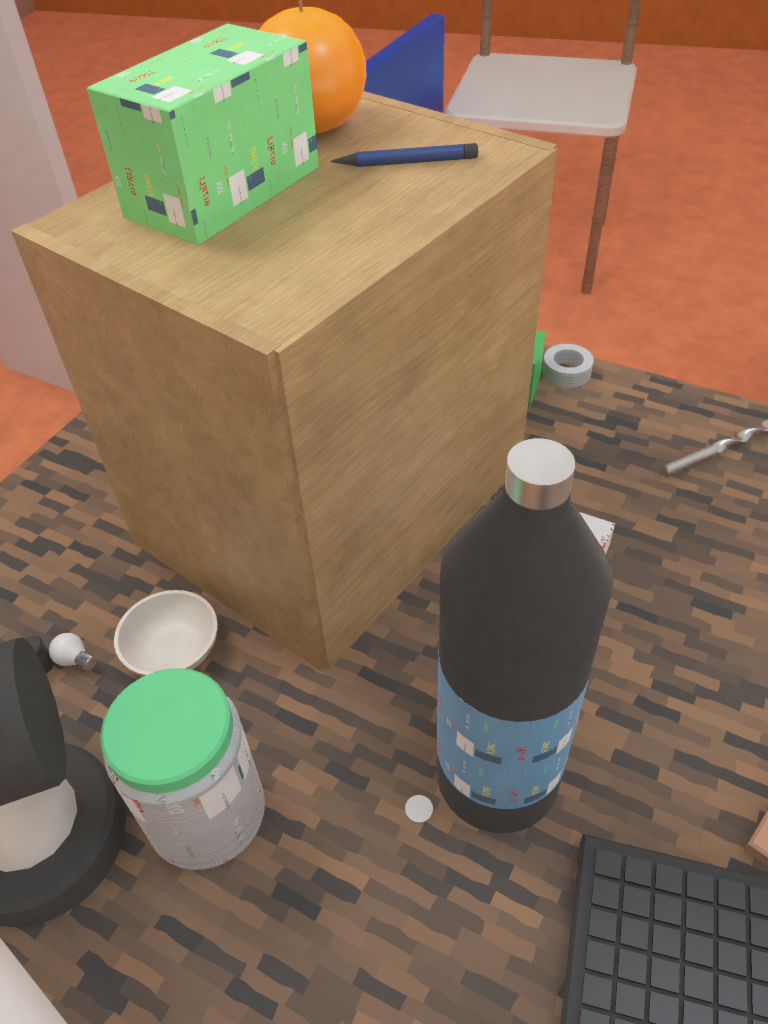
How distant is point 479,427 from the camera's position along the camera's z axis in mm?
695

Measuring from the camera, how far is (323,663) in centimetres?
66.3

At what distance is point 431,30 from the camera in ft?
6.543

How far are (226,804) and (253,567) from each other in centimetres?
17.6

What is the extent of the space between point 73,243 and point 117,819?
1.243ft

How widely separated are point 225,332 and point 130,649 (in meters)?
0.325

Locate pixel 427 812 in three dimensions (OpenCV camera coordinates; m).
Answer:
(0.030, 0.209, 0.584)

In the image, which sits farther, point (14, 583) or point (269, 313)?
point (14, 583)

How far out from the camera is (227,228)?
0.530 m

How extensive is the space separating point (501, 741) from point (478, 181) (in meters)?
0.361

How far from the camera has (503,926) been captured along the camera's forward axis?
0.534 meters

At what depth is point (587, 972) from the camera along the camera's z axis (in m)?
0.502

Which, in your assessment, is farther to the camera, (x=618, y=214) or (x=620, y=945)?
(x=618, y=214)

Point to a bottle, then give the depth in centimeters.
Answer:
[517,642], 40.5 centimeters

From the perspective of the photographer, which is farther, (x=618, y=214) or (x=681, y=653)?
(x=618, y=214)

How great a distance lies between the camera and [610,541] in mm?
739

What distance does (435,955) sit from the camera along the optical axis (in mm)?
524

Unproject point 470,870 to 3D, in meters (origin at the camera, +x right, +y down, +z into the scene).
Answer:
(0.058, 0.239, 0.558)
